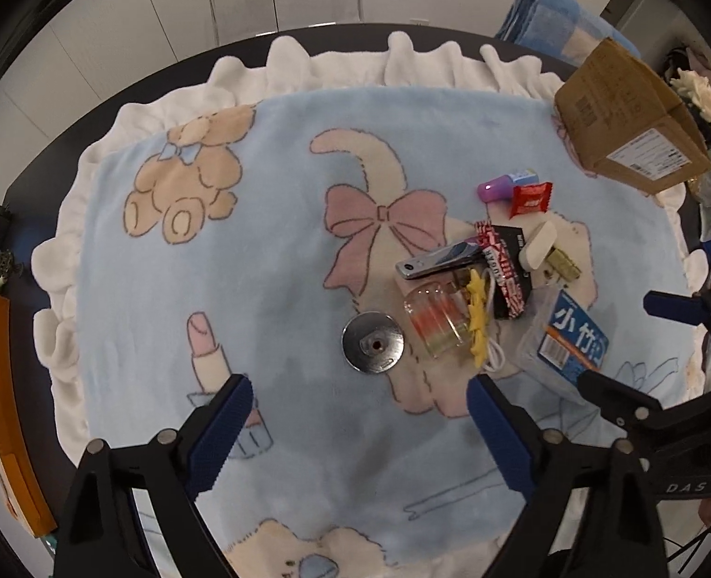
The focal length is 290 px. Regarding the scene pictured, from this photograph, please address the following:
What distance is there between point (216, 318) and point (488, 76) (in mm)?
336

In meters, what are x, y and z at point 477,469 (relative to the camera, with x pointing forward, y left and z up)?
(0.148, -0.080, -0.118)

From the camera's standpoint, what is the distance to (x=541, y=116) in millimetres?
212

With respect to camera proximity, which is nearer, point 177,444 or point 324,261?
point 177,444

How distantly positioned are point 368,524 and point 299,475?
0.189 feet

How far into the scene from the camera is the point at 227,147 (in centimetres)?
18.1

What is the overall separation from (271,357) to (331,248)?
7.4cm

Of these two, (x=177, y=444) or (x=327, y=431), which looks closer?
(x=177, y=444)

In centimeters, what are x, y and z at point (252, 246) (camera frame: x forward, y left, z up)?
(16.9, 6.4, 2.7)

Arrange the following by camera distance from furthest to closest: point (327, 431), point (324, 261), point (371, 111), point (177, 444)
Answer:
1. point (371, 111)
2. point (324, 261)
3. point (327, 431)
4. point (177, 444)

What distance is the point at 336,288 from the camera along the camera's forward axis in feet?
0.553

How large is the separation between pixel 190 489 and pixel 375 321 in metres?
0.131

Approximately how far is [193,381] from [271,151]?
164 millimetres

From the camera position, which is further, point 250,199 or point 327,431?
point 250,199

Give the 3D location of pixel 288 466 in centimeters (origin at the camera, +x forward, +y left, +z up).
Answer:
(14.4, 4.1, -10.6)

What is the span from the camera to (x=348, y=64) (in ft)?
0.694

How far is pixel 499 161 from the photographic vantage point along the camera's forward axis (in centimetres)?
19.5

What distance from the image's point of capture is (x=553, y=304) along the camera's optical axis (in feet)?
0.450

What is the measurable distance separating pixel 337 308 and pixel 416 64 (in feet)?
0.811

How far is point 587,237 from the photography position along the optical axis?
7.37 inches

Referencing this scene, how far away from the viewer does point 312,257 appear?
0.561 feet

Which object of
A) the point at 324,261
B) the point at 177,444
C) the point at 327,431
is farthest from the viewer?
the point at 324,261

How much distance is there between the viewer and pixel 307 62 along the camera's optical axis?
0.636 ft
